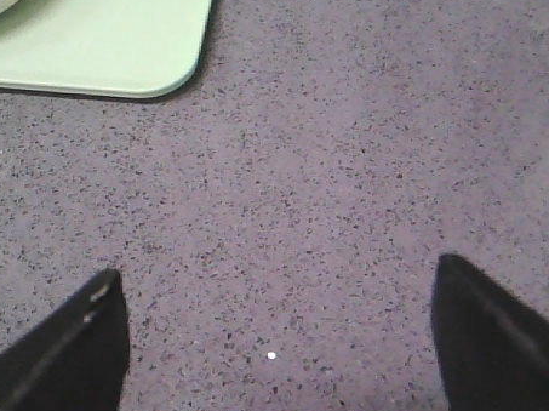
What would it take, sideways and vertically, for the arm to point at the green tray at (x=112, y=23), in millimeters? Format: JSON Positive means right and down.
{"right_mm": -119, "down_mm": -2}
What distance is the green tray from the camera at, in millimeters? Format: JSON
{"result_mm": 420}
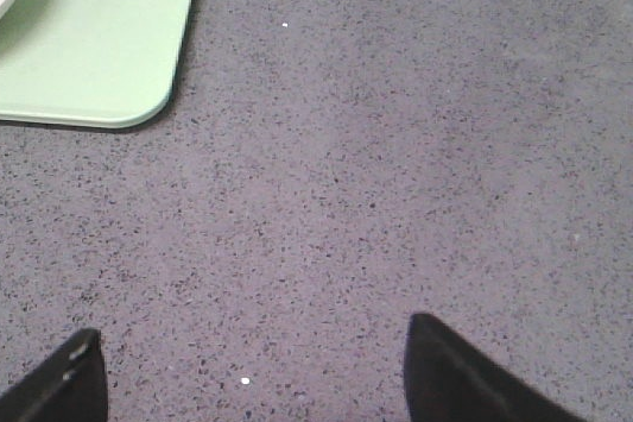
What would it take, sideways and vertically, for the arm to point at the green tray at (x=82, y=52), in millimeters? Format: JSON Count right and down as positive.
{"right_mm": -122, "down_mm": -26}
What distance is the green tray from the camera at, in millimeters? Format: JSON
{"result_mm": 410}
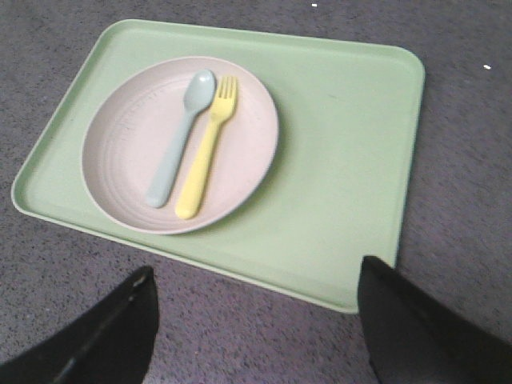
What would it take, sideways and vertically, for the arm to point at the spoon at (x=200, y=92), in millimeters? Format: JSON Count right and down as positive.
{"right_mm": -64, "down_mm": -12}
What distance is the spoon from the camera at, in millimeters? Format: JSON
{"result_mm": 429}
